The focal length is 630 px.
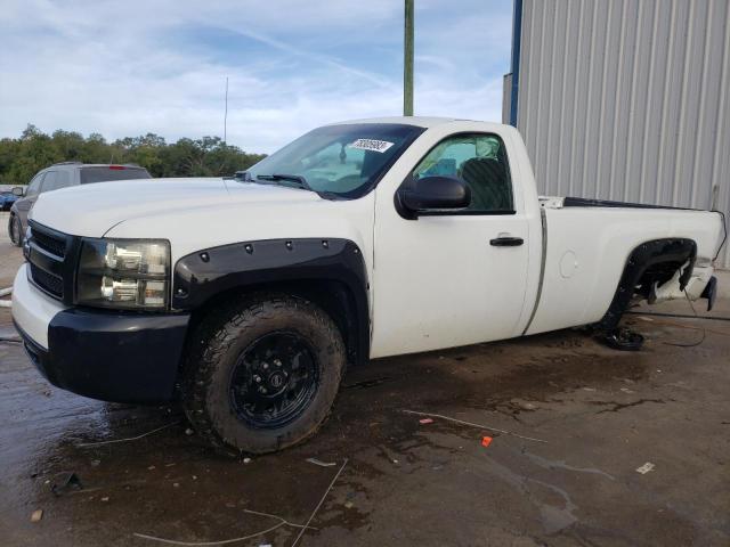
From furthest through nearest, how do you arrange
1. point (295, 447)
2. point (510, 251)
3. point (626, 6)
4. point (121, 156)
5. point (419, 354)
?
point (121, 156) > point (626, 6) > point (419, 354) > point (510, 251) > point (295, 447)

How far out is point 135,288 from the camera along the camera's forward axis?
2.78m

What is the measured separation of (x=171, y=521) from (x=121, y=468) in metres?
0.61

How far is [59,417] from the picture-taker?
3.78 m

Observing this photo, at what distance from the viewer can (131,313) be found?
110 inches

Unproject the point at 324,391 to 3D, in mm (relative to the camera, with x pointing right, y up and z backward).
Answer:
(-214, -625, -3359)

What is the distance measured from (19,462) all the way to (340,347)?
1707 mm

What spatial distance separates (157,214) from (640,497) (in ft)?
8.48

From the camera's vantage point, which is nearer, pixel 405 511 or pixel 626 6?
pixel 405 511

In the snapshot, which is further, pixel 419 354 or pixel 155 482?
pixel 419 354

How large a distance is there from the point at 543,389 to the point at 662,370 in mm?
1225

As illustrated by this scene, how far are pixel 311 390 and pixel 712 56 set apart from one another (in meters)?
9.07

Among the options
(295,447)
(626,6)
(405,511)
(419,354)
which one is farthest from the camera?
(626,6)

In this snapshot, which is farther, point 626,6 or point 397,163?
point 626,6

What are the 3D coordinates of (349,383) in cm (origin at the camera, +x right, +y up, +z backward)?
(-11, -78, -450)

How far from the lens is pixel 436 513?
2.78 meters

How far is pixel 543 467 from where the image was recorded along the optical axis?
323 centimetres

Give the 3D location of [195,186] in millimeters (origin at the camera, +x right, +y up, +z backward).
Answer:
(-1003, 517, -3756)

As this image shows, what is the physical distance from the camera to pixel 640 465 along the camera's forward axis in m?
3.31

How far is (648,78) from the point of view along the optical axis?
1023 cm

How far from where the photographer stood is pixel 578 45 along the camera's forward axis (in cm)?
1121

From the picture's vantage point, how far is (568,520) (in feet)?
9.00

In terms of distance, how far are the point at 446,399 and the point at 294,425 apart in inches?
50.9
